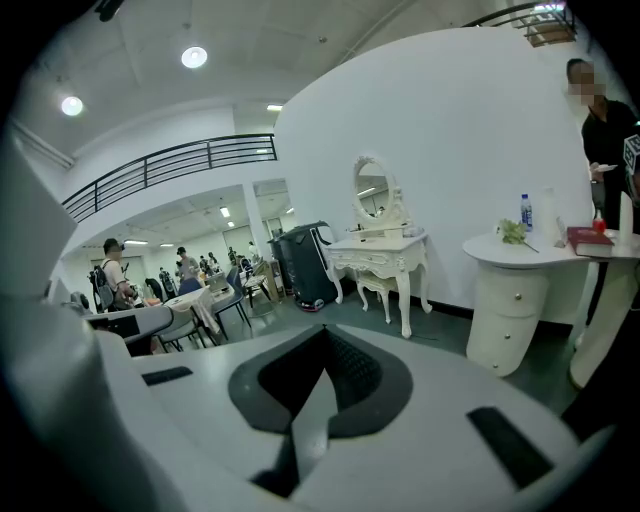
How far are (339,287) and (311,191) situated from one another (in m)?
1.582

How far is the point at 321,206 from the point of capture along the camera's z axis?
224.8 cm

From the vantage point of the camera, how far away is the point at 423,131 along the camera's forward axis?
2.607 feet

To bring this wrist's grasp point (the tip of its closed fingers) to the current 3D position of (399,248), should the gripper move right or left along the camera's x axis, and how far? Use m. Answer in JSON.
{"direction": "right", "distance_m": 0.507}

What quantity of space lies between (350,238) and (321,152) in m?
1.253

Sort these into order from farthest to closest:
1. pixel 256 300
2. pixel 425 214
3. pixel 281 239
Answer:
pixel 256 300, pixel 281 239, pixel 425 214

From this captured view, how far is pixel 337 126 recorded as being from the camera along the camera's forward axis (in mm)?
1433

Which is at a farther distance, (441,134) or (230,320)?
(230,320)

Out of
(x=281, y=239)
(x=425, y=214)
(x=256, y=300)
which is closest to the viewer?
(x=425, y=214)

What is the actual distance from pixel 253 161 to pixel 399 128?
3.125 metres

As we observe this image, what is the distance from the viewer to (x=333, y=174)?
1789mm

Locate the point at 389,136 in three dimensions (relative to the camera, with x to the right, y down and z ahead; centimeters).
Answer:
(57.3, -99.4, 103.1)

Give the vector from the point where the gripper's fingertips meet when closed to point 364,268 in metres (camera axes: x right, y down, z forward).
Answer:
(0.375, 0.086, 1.173)

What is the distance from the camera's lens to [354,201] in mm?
1625

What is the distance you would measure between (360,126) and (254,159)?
2.744 metres

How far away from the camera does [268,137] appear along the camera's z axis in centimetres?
302.3

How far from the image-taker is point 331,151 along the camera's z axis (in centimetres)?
166.5

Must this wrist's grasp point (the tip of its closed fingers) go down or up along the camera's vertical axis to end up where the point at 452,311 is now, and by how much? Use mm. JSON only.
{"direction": "down", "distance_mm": 462}

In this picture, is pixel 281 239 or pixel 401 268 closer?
pixel 401 268

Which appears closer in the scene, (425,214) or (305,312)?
(425,214)

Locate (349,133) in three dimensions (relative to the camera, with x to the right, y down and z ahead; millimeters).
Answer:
(290, -1277, 1347)

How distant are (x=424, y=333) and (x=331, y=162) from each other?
82.01 inches

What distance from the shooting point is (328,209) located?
2.121m

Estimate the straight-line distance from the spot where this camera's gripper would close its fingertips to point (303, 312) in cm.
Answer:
192.0

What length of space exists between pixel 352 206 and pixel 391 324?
1.324 metres

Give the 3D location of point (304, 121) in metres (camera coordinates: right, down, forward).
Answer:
(-0.277, -2.029, 1.876)

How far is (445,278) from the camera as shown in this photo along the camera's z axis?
103.1 cm
